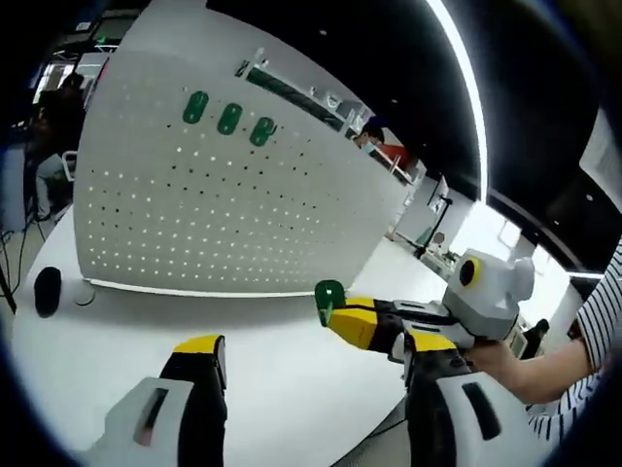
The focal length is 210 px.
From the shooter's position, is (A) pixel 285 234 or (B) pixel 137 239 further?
(A) pixel 285 234

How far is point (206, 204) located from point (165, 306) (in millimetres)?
198

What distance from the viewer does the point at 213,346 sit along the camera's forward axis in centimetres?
8.9

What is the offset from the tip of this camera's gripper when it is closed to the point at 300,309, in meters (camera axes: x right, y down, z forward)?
(-0.026, 0.117, 0.346)

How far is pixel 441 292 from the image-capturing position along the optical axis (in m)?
1.208

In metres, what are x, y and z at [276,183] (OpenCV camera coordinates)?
(-0.058, -0.090, 0.319)

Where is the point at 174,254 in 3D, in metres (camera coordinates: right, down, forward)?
(-0.225, 0.024, 0.281)

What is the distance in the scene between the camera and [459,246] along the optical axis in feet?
13.904

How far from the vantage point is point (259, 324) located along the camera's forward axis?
0.369m

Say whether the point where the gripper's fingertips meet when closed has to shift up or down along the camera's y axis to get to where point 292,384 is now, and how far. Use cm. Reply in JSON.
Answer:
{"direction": "down", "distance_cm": 18.9}

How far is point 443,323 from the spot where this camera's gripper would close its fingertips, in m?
0.123

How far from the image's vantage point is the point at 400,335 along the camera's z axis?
5.10 inches

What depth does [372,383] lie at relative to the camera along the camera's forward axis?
33.7cm

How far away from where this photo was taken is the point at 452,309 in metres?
0.153

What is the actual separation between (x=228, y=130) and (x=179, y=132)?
0.226ft

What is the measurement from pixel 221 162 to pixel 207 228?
0.104m

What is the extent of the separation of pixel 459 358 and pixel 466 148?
416.4 centimetres

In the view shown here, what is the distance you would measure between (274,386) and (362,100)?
3.885 m

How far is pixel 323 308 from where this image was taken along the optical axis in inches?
6.33

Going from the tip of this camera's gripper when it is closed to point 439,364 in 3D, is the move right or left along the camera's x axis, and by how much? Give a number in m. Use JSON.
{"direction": "right", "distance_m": 0.058}

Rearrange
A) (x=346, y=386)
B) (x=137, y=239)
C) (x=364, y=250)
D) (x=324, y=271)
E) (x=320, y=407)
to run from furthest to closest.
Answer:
1. (x=364, y=250)
2. (x=324, y=271)
3. (x=346, y=386)
4. (x=320, y=407)
5. (x=137, y=239)

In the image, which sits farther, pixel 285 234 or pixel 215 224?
pixel 285 234

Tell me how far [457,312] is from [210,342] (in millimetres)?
193

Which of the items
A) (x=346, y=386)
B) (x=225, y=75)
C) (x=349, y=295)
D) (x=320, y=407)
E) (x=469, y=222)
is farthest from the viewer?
(x=469, y=222)

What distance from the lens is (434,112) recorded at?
233.8cm

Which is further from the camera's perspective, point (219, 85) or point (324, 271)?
point (324, 271)

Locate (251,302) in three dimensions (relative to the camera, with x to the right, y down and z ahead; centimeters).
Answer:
(-13.2, 13.4, 41.4)
